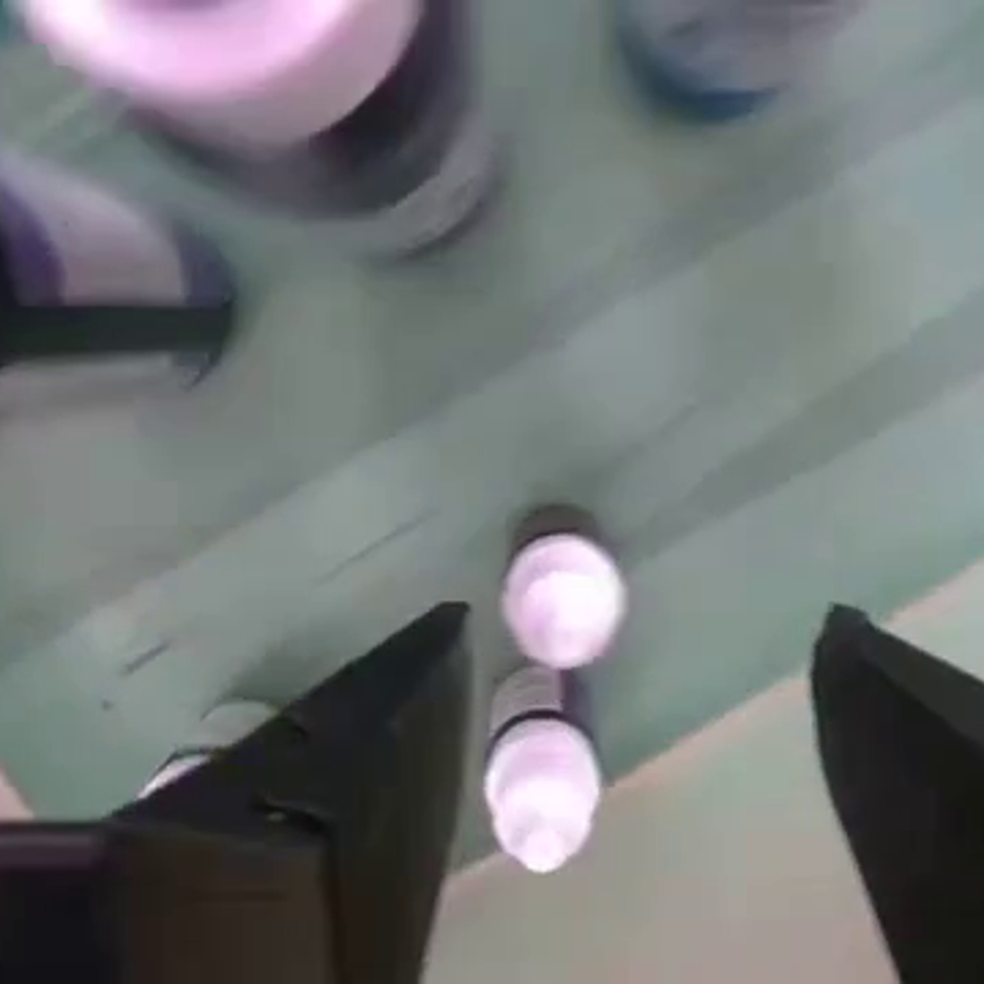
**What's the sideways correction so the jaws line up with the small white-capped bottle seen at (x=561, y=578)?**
Left: 1.3 centimetres.

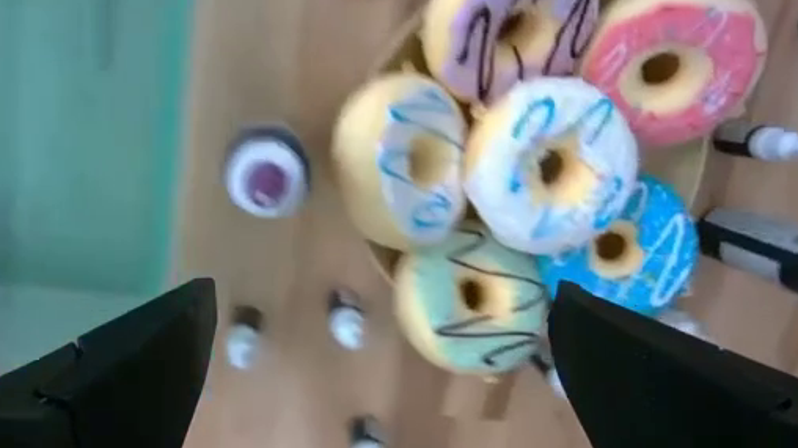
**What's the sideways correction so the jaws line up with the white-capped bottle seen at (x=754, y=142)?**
Right: 21.5 centimetres.

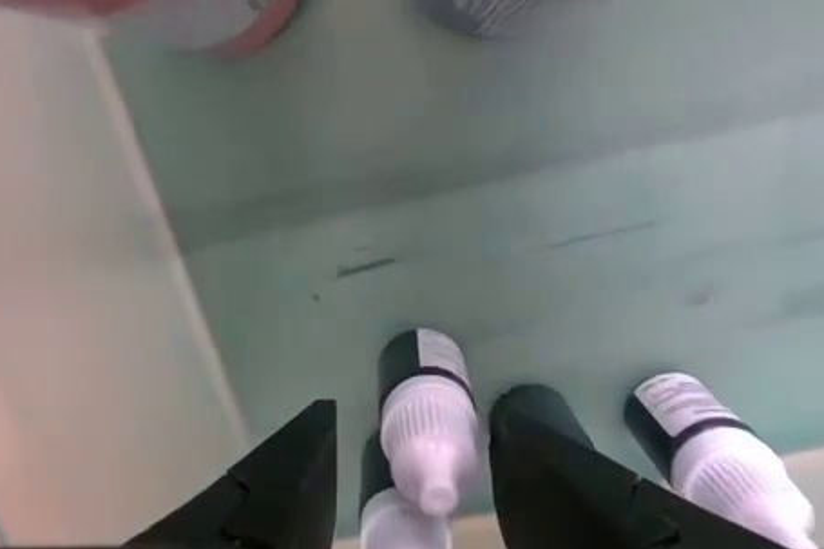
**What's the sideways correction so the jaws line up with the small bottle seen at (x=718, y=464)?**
Right: 5.2 centimetres.

